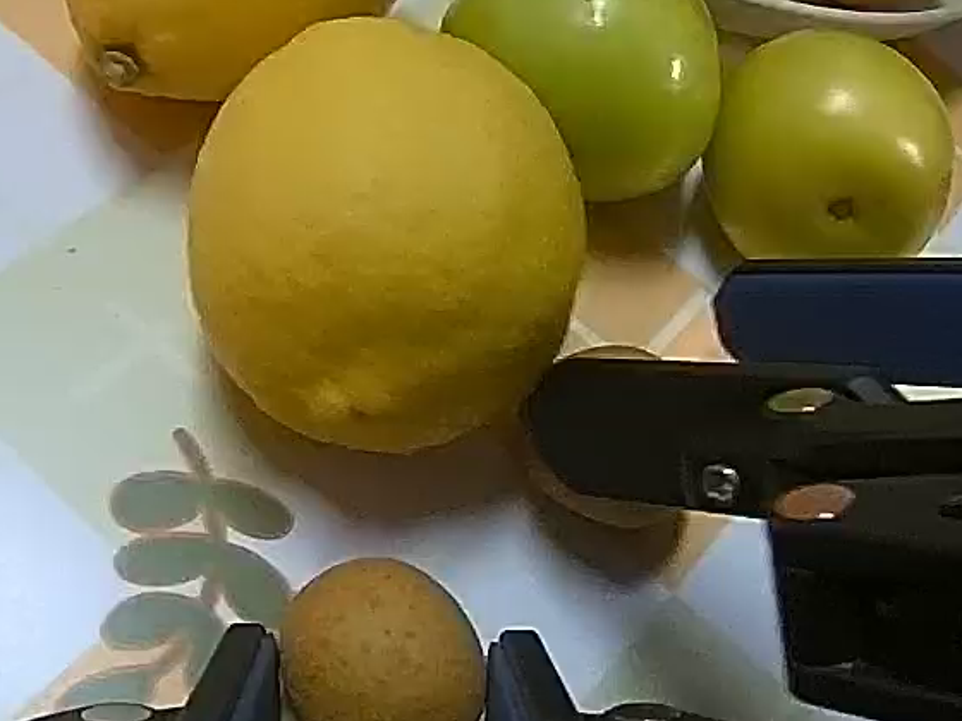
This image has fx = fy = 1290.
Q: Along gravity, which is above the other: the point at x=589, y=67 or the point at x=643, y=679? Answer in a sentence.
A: The point at x=589, y=67 is higher.
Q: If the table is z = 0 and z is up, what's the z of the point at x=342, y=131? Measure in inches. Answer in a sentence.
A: It's 2 inches up.
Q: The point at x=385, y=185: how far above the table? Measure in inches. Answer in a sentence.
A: Its height is 2 inches.
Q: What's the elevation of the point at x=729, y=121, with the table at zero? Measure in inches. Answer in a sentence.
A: Its height is 1 inch.
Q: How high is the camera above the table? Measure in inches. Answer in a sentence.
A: It's 7 inches up.
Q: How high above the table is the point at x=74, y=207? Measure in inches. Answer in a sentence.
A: Its height is 0 inches.
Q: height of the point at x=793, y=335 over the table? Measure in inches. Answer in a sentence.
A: It's 1 inch up.
